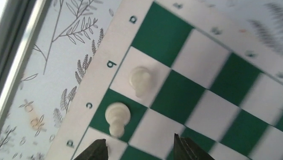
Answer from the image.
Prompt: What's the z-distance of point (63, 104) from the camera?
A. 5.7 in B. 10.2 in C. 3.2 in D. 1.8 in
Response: A

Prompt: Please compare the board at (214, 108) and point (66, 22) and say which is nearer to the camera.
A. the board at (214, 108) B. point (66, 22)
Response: B

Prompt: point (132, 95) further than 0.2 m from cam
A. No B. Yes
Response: A

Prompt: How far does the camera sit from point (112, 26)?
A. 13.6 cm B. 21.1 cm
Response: A

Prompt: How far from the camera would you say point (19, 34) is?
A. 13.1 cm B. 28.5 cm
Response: A

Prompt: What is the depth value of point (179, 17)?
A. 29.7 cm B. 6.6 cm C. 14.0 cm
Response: C

